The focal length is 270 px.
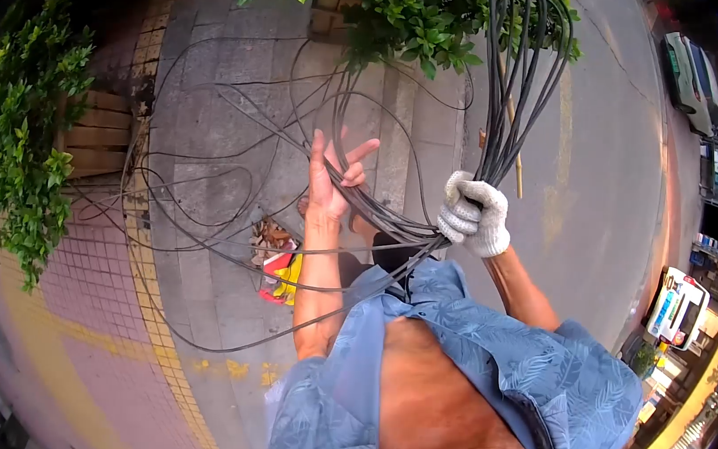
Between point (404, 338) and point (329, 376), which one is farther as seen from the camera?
point (404, 338)

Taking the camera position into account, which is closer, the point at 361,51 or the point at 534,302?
the point at 534,302

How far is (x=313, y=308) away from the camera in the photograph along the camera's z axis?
43.1cm

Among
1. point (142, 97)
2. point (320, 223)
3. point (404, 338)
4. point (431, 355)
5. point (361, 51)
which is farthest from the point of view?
point (142, 97)

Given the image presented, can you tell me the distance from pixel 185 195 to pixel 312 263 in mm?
1189

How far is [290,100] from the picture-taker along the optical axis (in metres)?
1.191

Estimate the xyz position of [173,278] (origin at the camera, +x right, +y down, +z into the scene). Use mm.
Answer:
(-1144, 331, 1376)

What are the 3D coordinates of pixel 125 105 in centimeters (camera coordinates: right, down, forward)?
(-131.7, -67.5, 100.2)

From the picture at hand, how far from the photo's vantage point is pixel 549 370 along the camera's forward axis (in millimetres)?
192

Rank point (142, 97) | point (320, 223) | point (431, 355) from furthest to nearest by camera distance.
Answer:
point (142, 97) > point (320, 223) > point (431, 355)

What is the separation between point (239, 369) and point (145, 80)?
78.15 inches

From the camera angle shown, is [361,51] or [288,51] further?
[288,51]

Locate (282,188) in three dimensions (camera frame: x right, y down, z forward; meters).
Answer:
(-0.389, -0.182, 1.340)

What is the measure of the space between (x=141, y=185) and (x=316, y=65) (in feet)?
3.929

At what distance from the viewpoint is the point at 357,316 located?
0.404 metres

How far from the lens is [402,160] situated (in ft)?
4.926

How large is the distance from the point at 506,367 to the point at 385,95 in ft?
4.666

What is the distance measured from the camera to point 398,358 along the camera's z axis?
293 mm

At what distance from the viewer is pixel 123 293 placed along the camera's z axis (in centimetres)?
131.1

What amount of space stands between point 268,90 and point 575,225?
261.9 cm

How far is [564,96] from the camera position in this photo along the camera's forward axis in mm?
1644

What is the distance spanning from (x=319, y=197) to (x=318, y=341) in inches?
9.52

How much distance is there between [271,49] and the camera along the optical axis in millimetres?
1161
